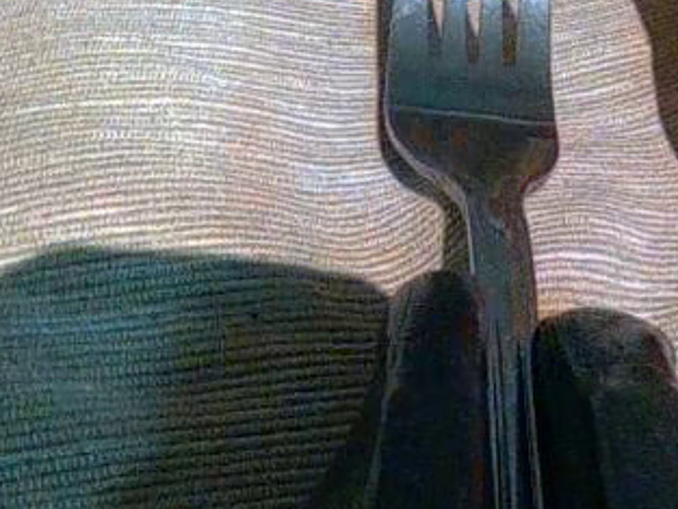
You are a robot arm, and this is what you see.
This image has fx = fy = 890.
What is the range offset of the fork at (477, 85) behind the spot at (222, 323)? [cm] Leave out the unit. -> 2.6
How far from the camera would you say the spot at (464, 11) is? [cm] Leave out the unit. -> 14.5
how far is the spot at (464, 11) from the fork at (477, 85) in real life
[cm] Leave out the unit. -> 1.8
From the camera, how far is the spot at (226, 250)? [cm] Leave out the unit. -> 11.4
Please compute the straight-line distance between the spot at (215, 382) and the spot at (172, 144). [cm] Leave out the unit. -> 3.8
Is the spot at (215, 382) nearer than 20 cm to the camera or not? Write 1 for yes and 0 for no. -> 1
